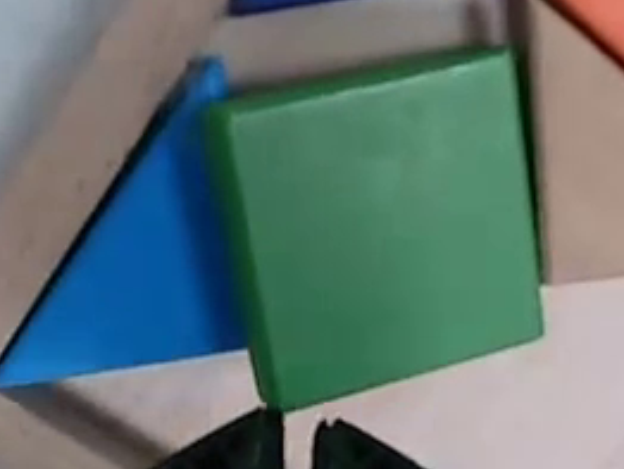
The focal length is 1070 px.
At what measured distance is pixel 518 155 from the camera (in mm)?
126

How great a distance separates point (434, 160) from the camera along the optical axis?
0.12m

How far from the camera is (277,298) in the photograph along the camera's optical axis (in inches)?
4.88

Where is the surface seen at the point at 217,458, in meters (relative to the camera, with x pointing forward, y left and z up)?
(0.118, 0.011, -0.025)

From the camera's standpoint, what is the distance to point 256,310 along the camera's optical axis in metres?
0.13

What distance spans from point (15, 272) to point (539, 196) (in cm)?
6.5

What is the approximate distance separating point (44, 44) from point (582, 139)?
0.216 ft

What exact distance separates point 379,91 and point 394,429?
4.9cm

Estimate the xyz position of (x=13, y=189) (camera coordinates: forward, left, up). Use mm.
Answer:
(132, 36, 5)

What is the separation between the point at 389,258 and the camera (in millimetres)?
125

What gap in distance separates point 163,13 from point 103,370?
0.04 metres

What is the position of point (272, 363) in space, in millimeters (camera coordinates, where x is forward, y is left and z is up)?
(125, 5, -15)

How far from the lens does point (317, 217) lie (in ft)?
0.41

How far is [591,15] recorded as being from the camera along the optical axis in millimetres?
127

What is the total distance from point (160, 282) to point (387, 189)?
3.1 cm

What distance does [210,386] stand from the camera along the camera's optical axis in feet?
0.48

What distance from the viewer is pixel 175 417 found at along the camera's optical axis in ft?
0.48
